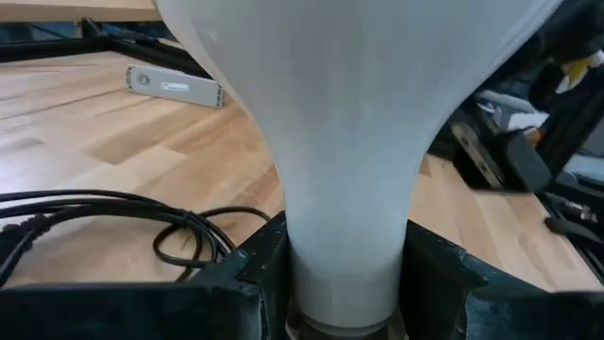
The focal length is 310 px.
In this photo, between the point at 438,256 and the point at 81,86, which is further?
the point at 81,86

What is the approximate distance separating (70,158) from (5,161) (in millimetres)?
43

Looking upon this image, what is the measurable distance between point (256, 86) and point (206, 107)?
423mm

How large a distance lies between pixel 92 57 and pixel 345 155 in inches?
23.71

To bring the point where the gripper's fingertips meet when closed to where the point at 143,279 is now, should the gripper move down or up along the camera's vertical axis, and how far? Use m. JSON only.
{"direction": "down", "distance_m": 0.051}

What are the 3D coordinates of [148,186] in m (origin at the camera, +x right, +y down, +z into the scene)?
(-0.141, 0.014, 0.275)

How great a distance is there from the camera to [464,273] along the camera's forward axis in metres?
0.06

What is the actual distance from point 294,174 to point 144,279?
176 mm

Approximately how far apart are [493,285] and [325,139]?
43 mm

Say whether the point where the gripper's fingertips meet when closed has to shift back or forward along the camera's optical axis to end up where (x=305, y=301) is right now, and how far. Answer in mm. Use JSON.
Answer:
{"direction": "back", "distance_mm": 25}

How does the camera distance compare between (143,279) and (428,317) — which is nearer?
(428,317)

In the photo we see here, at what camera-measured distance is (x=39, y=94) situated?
14.07 inches

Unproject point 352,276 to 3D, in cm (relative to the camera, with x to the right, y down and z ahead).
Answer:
(1.2, 2.7, 7.7)

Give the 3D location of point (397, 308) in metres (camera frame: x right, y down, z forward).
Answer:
(0.027, 0.040, 0.088)

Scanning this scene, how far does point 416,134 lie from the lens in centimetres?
6.5

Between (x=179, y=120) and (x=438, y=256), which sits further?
(x=179, y=120)

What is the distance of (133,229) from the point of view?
23.0cm

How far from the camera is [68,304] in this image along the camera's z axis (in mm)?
36

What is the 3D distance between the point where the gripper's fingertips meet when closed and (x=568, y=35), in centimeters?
13.9

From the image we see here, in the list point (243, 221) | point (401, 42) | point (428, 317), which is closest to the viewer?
point (401, 42)

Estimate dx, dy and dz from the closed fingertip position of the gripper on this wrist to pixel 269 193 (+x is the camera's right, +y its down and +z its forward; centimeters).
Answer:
(-4.6, 0.3, 20.6)

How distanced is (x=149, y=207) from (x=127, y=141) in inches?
5.11

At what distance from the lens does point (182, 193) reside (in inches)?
11.02

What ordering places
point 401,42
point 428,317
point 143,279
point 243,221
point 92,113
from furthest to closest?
point 92,113 > point 243,221 > point 143,279 > point 428,317 > point 401,42

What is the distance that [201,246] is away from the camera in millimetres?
231

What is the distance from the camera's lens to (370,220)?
73 millimetres

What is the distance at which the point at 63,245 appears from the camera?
202 millimetres
